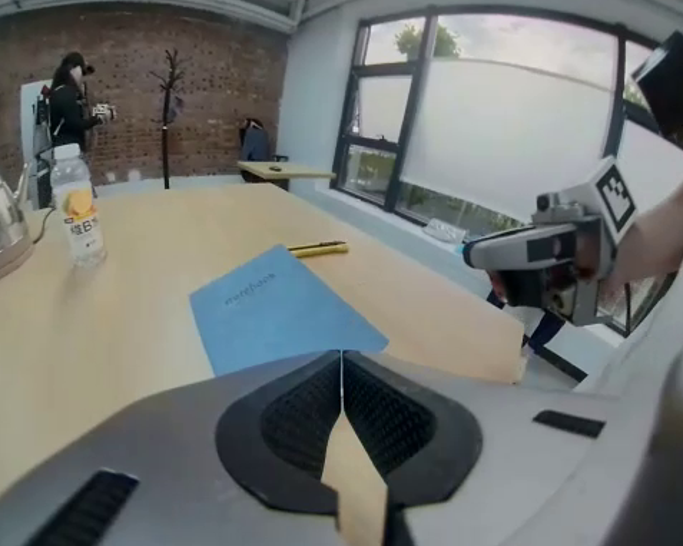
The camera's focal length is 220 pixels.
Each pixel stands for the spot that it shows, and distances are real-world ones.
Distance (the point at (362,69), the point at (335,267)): 2.722 m
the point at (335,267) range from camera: 0.403 m
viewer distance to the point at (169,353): 0.178 m
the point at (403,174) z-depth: 2.018 m
